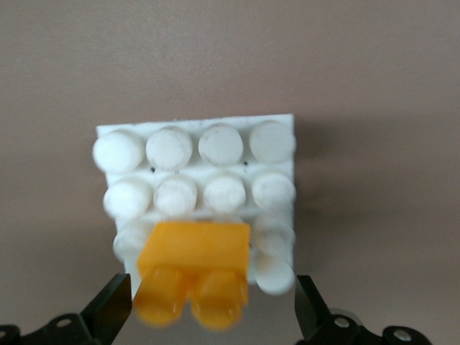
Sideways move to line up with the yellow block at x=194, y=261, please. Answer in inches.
Estimate: 0.4 inches to the left.
